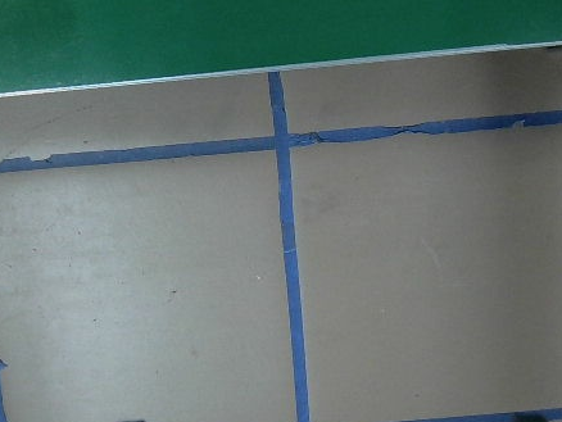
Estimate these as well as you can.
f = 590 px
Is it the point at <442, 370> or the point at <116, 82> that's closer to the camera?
The point at <116, 82>
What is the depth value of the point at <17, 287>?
0.474 metres
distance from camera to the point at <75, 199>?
0.462 metres
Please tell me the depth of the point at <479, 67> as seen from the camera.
0.448 metres
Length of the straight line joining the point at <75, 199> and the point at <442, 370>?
0.325 metres
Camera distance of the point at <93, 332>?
0.480 metres
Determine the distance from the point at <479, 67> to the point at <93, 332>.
0.367 metres
